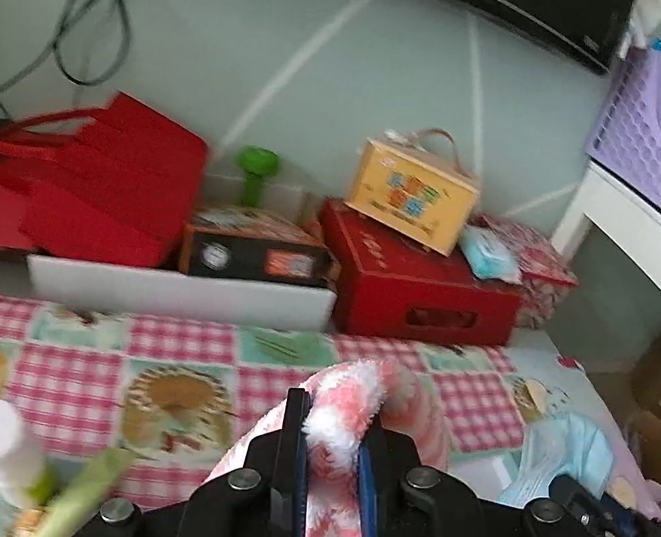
Q1. So how far away from us is the white-capped bottle at (4, 458) in this picture, in m?
A1. 0.181 meters

Q2. What's the distance to the green packet at (74, 504) from the camera position, in m?
A2. 0.223 meters

Q3. Looking at this photo, would you say the yellow case at (417, 188) is nearer to the camera than the white board at (181, 291)? Yes or no?
A3. no

Q4. Which sits in front relative to the camera, the black box at (254, 248) or the point at (586, 458)?
A4. the point at (586, 458)

Q5. Checking: how far is the pink-and-white fuzzy cloth at (351, 404) from the green packet at (74, 504), in m?
A5. 0.271 meters

